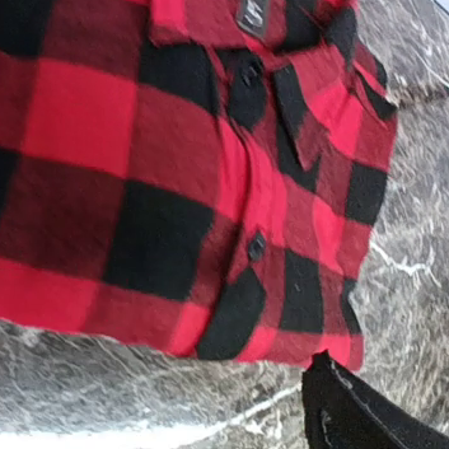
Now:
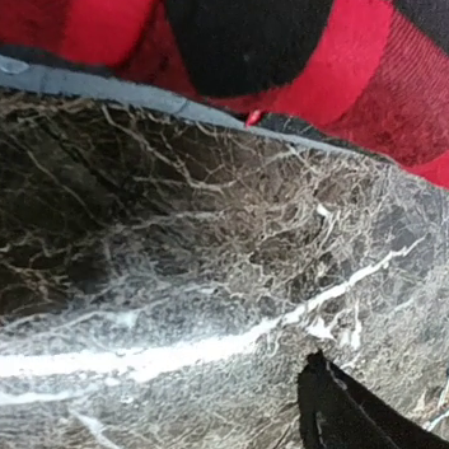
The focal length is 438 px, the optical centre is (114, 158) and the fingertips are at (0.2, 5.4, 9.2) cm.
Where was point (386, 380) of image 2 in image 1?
out of view
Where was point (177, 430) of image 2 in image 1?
out of view
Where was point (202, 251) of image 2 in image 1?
[185, 387]
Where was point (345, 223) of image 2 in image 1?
[270, 366]
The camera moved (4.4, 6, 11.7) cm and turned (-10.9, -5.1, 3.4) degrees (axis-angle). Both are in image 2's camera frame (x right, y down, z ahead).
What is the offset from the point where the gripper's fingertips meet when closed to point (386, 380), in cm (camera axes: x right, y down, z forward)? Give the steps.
In image 1: out of view, so can't triangulate
Depth ≈ 19.3 cm
Right of the camera ≈ 15.4 cm
Down from the camera ≈ 12.7 cm
Offset = (right, down, depth) - fingertips = (15.4, 12.7, 19.3) - (0.2, 5.4, 9.2) = (15.2, 7.3, 10.1) cm
If I closed now, would that point be between the fingertips? no
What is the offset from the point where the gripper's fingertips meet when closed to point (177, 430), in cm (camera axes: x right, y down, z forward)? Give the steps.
In image 1: out of view, so can't triangulate
Depth ≈ 15.2 cm
Right of the camera ≈ 2.5 cm
Down from the camera ≈ 11.0 cm
Offset = (right, down, depth) - fingertips = (2.5, 11.0, 15.2) - (0.2, 5.4, 9.2) = (2.3, 5.6, 6.0) cm
If I closed now, would that point be between the fingertips? no
